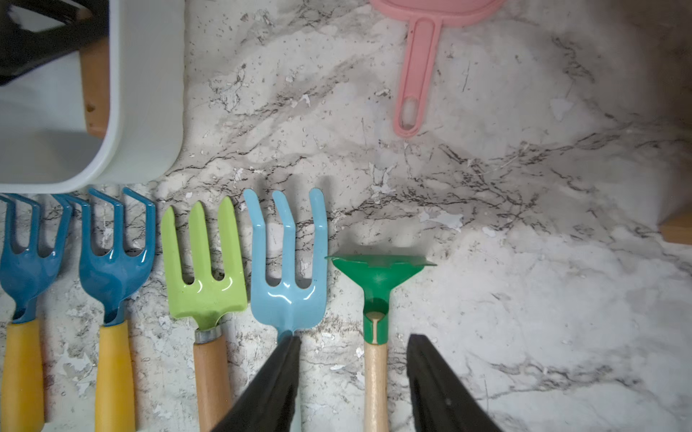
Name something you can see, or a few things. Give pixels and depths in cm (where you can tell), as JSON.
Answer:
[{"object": "brown wooden handle", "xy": [95, 86]}, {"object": "dark green rake", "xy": [377, 276], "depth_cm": 17.8}]

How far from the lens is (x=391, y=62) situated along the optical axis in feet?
0.61

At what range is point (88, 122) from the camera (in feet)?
0.63

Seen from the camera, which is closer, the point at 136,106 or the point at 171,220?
the point at 136,106

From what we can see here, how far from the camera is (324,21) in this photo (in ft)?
0.62

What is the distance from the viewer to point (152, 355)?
216 mm

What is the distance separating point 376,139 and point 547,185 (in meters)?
0.13

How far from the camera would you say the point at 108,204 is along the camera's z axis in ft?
0.70

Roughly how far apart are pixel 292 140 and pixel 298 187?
3.6cm

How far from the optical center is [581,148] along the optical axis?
0.17m

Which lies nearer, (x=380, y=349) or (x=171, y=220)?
(x=380, y=349)

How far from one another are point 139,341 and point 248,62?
0.25 m

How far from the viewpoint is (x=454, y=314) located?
18.7cm

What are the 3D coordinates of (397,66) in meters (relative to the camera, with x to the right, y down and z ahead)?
(0.038, -0.106, 0.185)

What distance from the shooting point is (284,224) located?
194mm

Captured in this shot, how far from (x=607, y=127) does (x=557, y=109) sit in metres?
0.04

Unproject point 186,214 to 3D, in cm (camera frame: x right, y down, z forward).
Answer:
(-13.8, 0.0, 20.8)
